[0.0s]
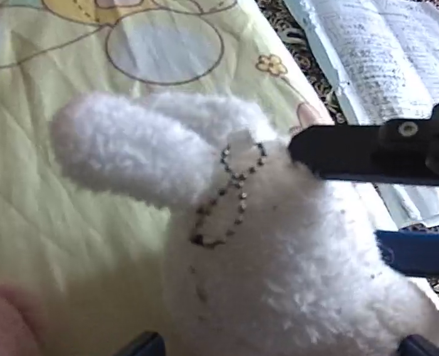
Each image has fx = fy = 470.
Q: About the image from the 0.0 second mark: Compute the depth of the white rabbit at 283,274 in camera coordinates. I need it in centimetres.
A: 11.9
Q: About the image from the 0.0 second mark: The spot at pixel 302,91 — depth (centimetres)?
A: 24.9
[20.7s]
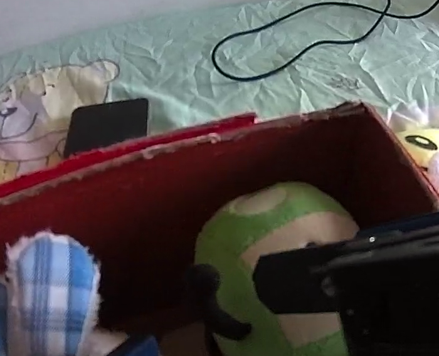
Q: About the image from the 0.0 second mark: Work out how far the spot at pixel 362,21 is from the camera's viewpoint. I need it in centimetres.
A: 46.5
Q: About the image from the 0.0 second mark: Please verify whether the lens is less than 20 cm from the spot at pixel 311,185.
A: yes
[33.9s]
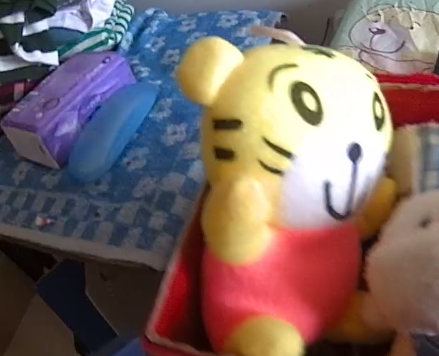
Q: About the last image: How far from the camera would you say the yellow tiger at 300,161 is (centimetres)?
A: 19.6
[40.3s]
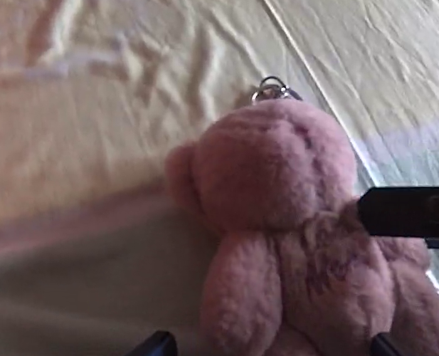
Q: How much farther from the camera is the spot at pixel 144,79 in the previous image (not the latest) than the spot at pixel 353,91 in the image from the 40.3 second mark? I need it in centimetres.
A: 35.0
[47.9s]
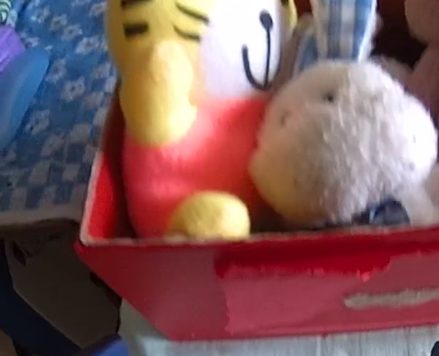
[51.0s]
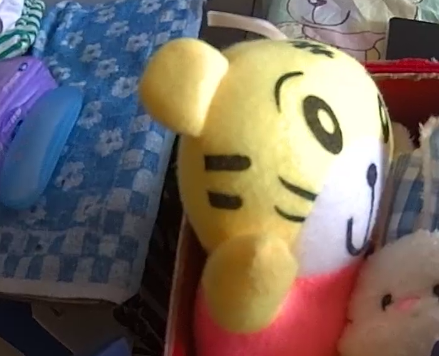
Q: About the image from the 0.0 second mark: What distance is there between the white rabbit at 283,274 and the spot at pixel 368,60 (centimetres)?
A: 36.4
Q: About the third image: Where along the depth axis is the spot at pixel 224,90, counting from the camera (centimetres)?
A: 20.3
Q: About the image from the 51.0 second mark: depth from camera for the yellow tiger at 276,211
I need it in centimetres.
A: 14.9
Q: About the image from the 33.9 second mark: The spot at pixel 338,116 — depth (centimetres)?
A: 20.6
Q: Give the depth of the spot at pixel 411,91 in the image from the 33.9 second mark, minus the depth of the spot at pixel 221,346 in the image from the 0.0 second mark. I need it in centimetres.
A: 13.1
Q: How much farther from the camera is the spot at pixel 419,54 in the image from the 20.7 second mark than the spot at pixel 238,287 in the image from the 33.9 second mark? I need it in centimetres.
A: 25.1
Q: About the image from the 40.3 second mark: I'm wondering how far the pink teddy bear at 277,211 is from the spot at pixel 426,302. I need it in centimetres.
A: 6.4
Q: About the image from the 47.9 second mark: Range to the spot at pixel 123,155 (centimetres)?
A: 21.5
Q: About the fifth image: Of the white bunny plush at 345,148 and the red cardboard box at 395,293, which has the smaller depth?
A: white bunny plush
